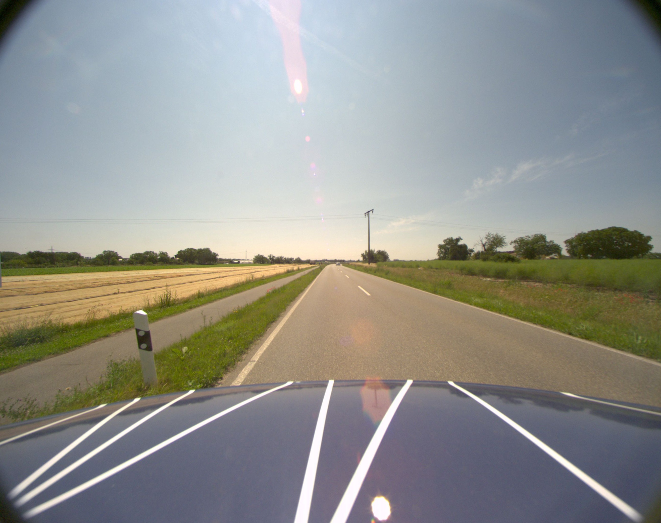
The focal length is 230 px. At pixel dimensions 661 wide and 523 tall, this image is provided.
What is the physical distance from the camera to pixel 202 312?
10.3m

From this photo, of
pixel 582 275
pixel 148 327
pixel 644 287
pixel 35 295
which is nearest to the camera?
pixel 148 327

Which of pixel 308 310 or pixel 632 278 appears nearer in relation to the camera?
pixel 308 310

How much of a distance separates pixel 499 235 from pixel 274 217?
60.5m

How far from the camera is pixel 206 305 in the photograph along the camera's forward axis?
1182 cm

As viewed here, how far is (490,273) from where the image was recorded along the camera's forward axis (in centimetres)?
2458

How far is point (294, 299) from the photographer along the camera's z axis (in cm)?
1001

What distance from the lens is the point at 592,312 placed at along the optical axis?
6447 millimetres

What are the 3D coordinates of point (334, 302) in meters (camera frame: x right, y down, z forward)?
(0.13, 1.56, 9.50)

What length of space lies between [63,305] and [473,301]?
915 inches

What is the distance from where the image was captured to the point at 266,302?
10182mm

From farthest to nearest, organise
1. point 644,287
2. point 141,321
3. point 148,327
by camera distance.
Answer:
point 644,287
point 141,321
point 148,327

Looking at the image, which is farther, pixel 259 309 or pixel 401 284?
pixel 401 284

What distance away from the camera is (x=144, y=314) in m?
9.83

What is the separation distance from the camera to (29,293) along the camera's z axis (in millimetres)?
22860

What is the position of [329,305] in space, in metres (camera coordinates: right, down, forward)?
(-0.10, 1.58, 9.01)

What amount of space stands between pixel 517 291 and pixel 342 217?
37643mm

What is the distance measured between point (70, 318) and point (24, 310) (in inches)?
254

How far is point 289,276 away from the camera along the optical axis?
34360 mm

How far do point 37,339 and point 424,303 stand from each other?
460 inches

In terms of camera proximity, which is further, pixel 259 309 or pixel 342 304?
pixel 342 304

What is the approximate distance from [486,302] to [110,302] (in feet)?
69.2

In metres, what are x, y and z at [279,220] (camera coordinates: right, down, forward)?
(-9.82, -8.24, 43.50)
